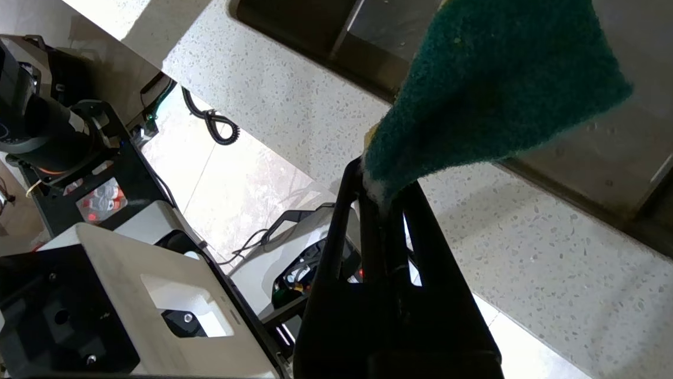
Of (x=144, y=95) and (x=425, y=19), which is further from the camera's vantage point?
(x=144, y=95)

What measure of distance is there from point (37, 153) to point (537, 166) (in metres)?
0.636

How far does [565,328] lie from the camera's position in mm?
285

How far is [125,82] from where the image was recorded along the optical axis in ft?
6.043

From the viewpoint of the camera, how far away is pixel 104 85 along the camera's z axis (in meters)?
1.904

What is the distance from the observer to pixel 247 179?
149.6 centimetres

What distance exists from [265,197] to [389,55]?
3.211 ft

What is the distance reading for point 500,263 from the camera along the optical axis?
30.5 cm

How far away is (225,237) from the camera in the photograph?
1.525 meters

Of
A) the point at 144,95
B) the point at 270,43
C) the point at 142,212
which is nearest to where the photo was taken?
the point at 270,43

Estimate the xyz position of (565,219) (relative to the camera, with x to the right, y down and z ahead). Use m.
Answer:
(0.173, 0.022, 0.283)

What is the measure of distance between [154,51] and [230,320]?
0.354 m

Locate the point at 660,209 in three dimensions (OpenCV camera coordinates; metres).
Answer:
(0.363, 0.023, 0.417)

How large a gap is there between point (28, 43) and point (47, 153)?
1.765 m

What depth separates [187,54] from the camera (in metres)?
0.467

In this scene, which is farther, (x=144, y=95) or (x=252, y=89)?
(x=144, y=95)

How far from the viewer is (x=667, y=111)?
1.355 feet

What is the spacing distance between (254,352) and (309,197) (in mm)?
947

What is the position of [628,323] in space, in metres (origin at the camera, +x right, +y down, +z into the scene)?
(0.209, 0.096, 0.267)

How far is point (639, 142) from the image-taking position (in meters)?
0.428

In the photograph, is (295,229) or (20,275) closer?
(20,275)

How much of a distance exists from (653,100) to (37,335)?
59.5 centimetres

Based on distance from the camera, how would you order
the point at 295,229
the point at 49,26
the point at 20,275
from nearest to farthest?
the point at 20,275, the point at 295,229, the point at 49,26
